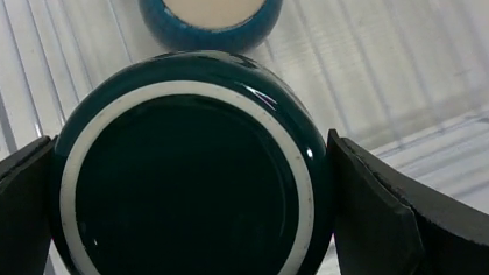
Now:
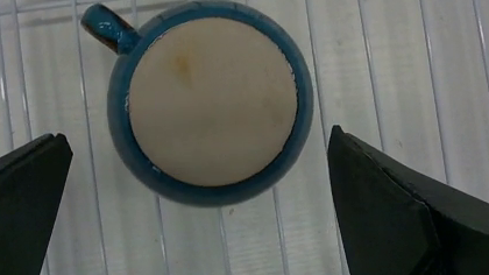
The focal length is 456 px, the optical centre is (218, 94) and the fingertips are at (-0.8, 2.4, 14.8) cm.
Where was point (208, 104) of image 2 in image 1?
out of view
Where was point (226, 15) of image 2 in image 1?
out of view
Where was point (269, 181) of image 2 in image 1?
[263, 26]
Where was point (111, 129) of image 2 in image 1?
[144, 14]
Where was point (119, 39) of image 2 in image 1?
out of view
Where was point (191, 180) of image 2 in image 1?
[208, 26]
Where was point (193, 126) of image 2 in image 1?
out of view
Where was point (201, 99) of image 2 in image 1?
out of view
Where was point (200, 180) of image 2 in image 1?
[214, 24]
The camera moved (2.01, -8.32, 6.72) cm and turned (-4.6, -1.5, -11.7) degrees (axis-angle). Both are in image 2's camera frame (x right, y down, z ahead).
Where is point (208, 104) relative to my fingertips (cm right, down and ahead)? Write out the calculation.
Match in image 1: out of view, so can't triangulate
Depth ≈ 16.4 cm
Right of the camera = (x - centre x) · depth / focal length = (208 - 218) · 16.4 / 456 = -0.4 cm
Down from the camera = (y - centre y) · depth / focal length = (104 - 94) · 16.4 / 456 = 0.4 cm
From the fingertips = (right, down, depth) - fingertips = (-0.4, 0.4, 16.4) - (-0.8, 2.4, 14.8) = (0.4, -2.0, 1.6) cm
Is that point where the fingertips would close? no
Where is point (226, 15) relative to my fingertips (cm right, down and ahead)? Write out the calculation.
Match in image 1: out of view, so can't triangulate
Depth ≈ 16.9 cm
Right of the camera = (x - centre x) · depth / focal length = (226 - 218) · 16.9 / 456 = 0.3 cm
Down from the camera = (y - centre y) · depth / focal length = (15 - 94) · 16.9 / 456 = -2.9 cm
From the fingertips = (right, down, depth) - fingertips = (0.3, -2.9, 16.9) - (-0.8, 2.4, 14.8) = (1.1, -5.3, 2.1) cm
Is that point where the fingertips would close? no
